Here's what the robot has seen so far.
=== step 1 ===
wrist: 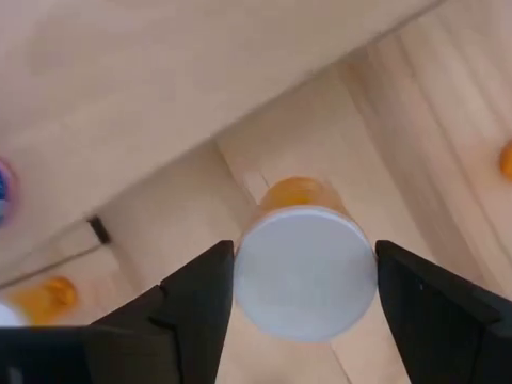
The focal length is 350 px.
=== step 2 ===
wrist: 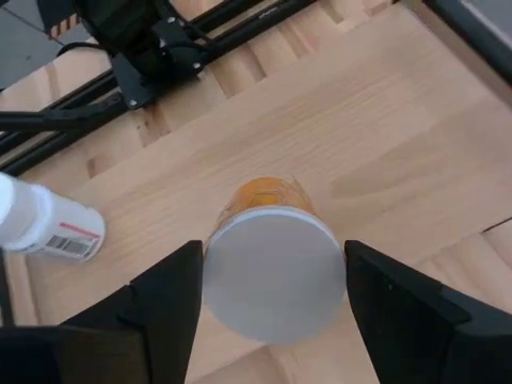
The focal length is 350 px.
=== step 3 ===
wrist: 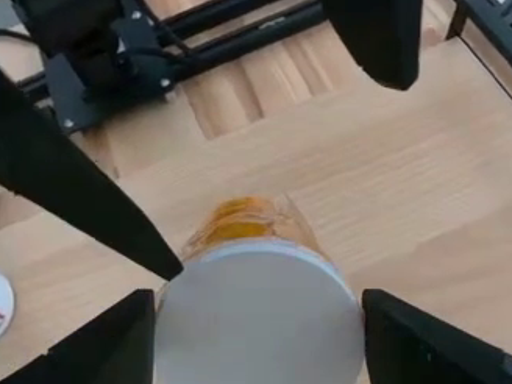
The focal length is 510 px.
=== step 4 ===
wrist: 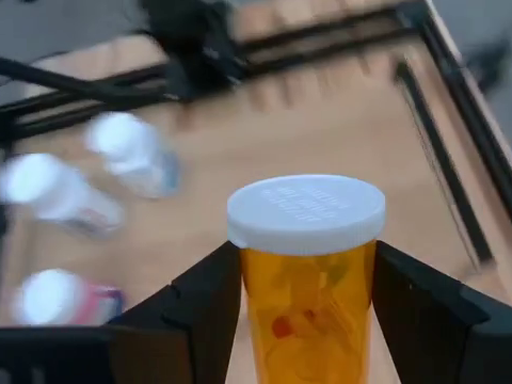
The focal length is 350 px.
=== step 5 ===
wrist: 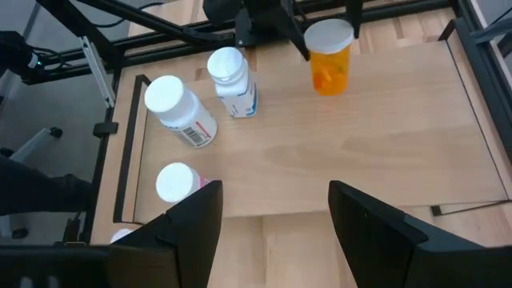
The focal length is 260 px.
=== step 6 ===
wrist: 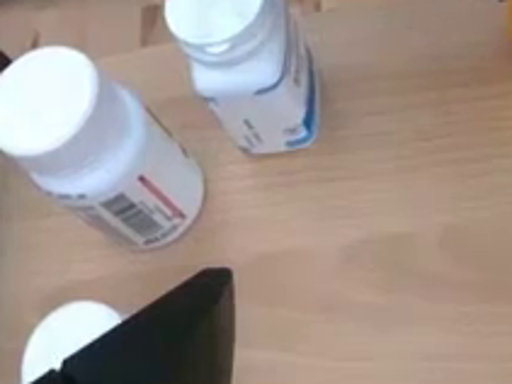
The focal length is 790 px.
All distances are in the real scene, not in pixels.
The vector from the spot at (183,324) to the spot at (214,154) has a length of 27.6cm.
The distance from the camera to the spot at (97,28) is 61.1cm.
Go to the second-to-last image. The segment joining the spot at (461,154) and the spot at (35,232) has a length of 191.0cm.
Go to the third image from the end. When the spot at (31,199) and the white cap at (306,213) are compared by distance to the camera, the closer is the white cap at (306,213).
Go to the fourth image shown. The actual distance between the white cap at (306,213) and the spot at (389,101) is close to 29.4cm.
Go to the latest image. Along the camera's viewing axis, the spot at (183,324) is 8.6cm out.
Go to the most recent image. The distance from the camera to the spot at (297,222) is 33.5cm.
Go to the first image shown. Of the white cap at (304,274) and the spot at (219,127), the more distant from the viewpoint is the spot at (219,127).
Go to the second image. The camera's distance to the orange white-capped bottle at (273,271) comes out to 11.0cm.
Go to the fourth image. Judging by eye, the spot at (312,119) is 35.2cm from the camera.
